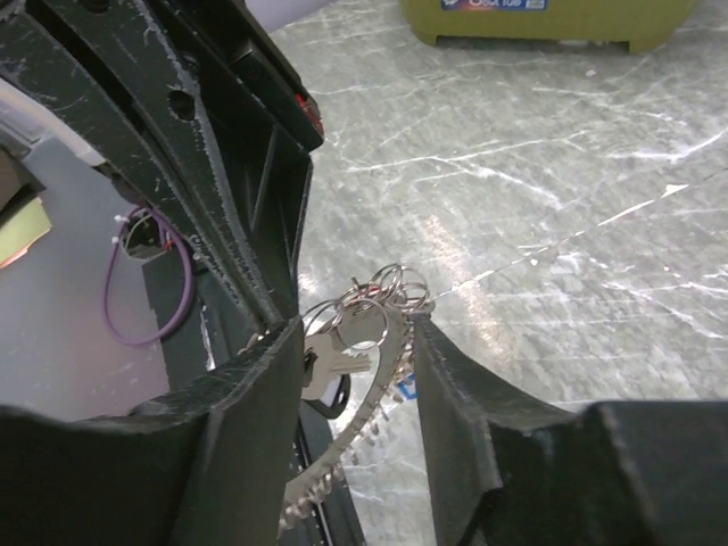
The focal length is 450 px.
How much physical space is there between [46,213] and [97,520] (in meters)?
0.746

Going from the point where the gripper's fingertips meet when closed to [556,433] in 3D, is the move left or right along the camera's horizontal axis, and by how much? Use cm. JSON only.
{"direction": "right", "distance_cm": 2.1}

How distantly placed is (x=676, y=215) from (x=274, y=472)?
48.3 centimetres

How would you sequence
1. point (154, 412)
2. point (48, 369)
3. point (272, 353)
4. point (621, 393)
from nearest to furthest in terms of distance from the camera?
point (154, 412) → point (272, 353) → point (621, 393) → point (48, 369)

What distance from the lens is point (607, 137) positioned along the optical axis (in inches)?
19.43

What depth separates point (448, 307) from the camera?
0.458 m

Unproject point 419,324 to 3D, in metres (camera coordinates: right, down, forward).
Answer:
(0.014, 0.016, 0.135)

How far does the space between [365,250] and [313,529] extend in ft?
0.921

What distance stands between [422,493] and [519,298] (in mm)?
205

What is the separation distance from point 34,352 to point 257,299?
557 millimetres

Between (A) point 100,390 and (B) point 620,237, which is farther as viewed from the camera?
(A) point 100,390

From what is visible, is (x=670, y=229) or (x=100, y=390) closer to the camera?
(x=670, y=229)

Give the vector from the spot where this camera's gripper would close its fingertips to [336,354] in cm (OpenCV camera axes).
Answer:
(-0.9, 1.5, 2.8)

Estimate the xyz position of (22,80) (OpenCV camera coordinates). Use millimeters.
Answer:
(-102, -56, 129)

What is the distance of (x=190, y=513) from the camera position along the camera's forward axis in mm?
63

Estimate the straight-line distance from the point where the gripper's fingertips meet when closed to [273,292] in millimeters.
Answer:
30

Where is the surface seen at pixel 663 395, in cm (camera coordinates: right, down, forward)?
(25.4, 10.9, 38.5)

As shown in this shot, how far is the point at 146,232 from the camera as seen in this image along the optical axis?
57.3 cm

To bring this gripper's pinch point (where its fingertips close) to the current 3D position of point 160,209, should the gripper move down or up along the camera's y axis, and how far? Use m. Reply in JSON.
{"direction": "up", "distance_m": 0.039}

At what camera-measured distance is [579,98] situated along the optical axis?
0.521m

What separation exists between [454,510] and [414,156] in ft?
1.642

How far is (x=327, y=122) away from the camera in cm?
59.2

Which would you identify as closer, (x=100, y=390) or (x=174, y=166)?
(x=174, y=166)

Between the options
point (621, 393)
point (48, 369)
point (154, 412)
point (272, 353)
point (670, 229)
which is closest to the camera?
point (154, 412)

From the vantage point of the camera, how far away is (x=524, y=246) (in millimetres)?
466

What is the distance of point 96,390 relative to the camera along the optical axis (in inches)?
19.96

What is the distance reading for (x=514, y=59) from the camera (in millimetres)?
563
